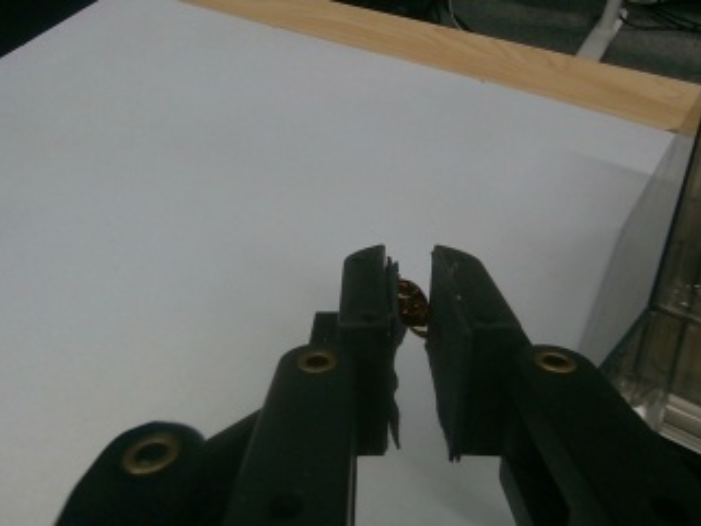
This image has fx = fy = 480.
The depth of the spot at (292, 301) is 25.7 centimeters.
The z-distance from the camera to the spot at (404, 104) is 35.2 centimeters.
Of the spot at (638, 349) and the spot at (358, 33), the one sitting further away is the spot at (358, 33).
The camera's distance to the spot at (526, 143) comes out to 31.7 centimeters.
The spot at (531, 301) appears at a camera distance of 24.6 centimeters.
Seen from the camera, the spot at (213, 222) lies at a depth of 29.6 centimeters.
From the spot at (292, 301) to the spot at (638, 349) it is 16.8 centimeters.
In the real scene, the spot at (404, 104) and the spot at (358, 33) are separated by 13.9 centimeters, point to point.
